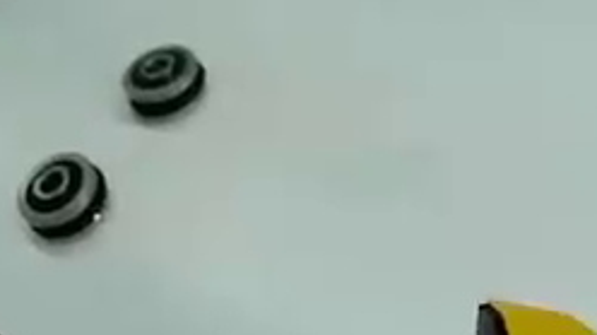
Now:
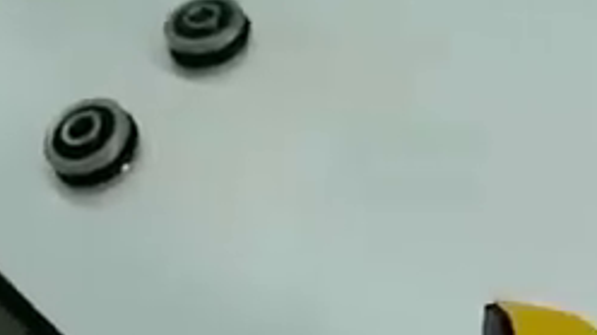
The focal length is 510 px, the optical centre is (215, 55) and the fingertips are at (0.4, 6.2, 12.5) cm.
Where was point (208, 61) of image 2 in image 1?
[165, 109]
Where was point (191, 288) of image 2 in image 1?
[167, 323]
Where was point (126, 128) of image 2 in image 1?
[93, 180]
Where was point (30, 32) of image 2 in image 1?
out of view
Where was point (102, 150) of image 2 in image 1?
[72, 203]
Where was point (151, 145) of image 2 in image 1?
[119, 194]
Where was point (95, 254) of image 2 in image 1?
[75, 300]
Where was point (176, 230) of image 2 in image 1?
[149, 270]
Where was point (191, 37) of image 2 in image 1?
[149, 87]
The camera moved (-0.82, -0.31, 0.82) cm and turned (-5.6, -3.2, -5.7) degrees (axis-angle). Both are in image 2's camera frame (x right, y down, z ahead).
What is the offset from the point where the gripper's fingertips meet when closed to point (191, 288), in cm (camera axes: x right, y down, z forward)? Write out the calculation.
Same point in image 1: (167, 323)
Lens distortion: too large to triangulate
Depth: about 17.6 cm
Right of the camera: about -0.9 cm
Down from the camera: about 8.6 cm
From the fingertips = (right, down, depth) - fingertips = (-0.9, 8.6, 17.6) - (0.4, 6.2, 12.5) = (-1.3, 2.4, 5.1) cm
Between the fingers? no
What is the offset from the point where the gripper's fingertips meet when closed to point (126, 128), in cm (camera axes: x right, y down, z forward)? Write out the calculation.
Same point in image 1: (93, 180)
Lens distortion: too large to triangulate
Depth: about 22.0 cm
Right of the camera = (x - centre x) * depth / focal length = (126 - 215) * 22.0 / 510 = -3.8 cm
Down from the camera = (y - centre y) * depth / focal length = (128 - 55) * 22.0 / 510 = 3.1 cm
From the fingertips = (right, down, depth) - fingertips = (-3.8, 3.1, 22.0) - (0.4, 6.2, 12.5) = (-4.2, -3.1, 9.5) cm
Between the fingers? no
